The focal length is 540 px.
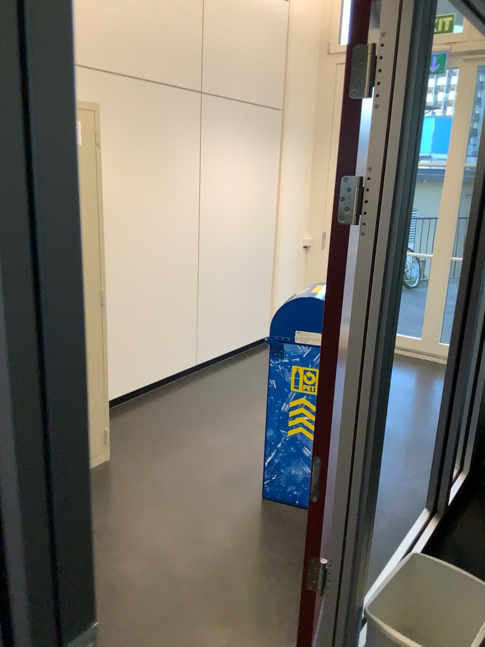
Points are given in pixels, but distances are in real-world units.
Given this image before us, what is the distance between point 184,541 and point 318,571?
3.01 feet

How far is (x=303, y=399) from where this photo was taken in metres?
2.52

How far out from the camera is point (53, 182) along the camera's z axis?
510 mm

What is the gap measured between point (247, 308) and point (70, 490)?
433 cm

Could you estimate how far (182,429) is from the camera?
343 cm

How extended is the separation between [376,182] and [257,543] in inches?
68.8

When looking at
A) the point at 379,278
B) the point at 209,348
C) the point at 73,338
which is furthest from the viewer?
the point at 209,348

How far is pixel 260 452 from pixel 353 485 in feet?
5.61

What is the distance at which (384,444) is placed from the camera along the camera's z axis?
134 inches

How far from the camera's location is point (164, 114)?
3584mm

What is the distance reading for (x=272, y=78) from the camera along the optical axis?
451 cm

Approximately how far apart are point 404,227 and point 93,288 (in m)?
1.73

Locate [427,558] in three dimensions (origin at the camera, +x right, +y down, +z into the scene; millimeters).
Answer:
(677, 884, 1964)

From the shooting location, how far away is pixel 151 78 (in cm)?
344

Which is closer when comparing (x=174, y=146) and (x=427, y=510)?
(x=427, y=510)

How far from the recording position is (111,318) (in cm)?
325

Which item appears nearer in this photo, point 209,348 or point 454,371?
point 454,371

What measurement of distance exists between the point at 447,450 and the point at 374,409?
1.22 metres

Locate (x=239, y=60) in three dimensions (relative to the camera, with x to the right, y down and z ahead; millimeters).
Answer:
(-12, -1963, 4129)

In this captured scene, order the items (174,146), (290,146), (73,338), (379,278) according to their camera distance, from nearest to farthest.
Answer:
(73,338), (379,278), (174,146), (290,146)

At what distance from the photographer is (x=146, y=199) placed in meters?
3.58

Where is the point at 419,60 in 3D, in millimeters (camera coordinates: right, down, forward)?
(392, -564, 1186)

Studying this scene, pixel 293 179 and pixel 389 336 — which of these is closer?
pixel 389 336
